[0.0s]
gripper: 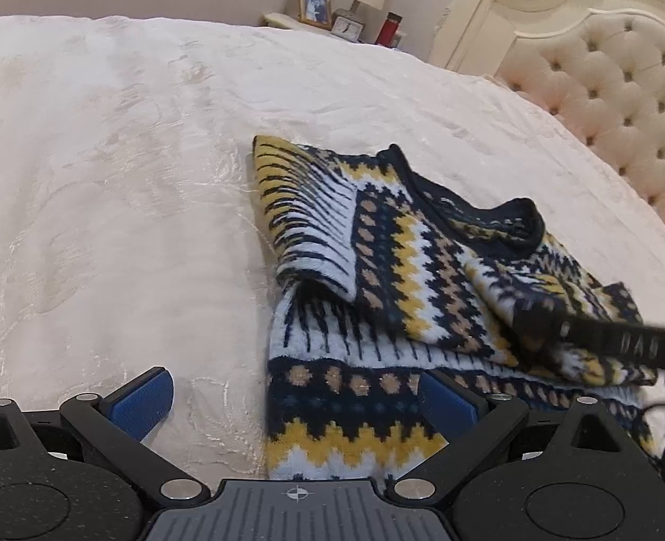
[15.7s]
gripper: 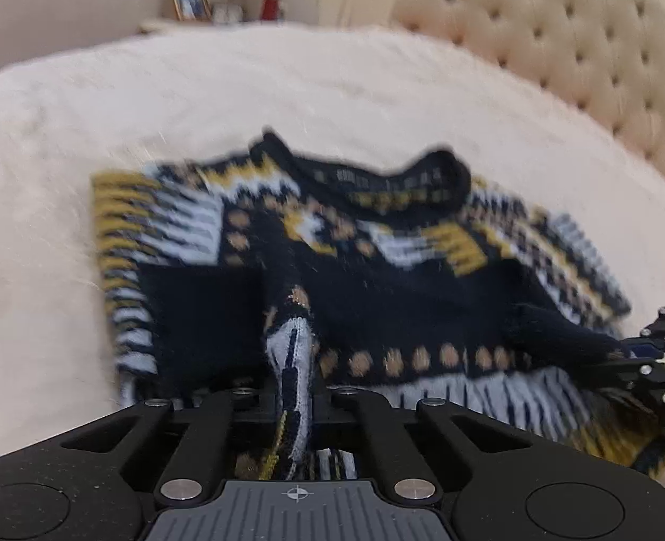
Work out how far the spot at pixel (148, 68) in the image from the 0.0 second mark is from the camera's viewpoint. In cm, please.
28.8cm.

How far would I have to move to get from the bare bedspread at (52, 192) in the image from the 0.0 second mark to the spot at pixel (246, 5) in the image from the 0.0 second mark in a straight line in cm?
123.6cm.

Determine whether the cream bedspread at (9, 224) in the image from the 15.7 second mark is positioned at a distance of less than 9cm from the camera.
No.

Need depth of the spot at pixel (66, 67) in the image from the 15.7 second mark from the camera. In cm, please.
33.0cm.

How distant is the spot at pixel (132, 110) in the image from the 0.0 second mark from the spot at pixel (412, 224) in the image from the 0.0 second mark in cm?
21.9cm.

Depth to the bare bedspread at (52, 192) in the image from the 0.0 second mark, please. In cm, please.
16.6cm.

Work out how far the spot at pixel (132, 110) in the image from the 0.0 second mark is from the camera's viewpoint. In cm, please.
23.7cm.

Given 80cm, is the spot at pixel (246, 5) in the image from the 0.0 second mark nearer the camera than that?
No.

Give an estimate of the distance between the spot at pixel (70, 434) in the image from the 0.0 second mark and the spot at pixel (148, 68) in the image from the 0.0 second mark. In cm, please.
32.1cm.

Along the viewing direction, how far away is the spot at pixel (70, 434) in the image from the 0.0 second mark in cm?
7.3cm.

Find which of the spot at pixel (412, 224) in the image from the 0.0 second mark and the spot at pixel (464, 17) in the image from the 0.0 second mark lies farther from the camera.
The spot at pixel (464, 17) in the image from the 0.0 second mark.

